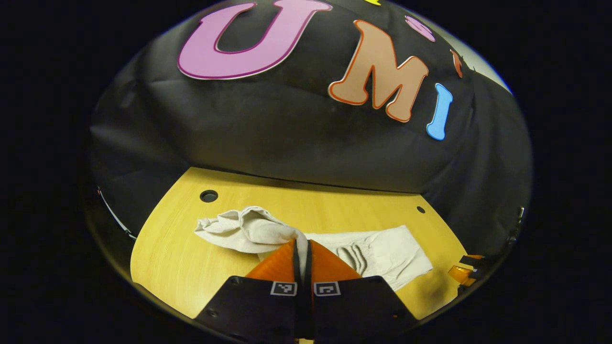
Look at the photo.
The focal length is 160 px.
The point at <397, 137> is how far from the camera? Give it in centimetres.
It's about 43.2 cm away.
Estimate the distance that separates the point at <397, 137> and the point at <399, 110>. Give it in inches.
I get 4.4 in.
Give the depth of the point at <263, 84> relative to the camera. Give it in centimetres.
25.0 cm, roughly.
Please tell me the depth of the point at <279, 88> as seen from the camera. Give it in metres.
0.266 m from the camera.
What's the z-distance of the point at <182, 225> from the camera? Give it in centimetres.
Around 25.4 cm.
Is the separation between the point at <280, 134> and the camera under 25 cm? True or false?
false
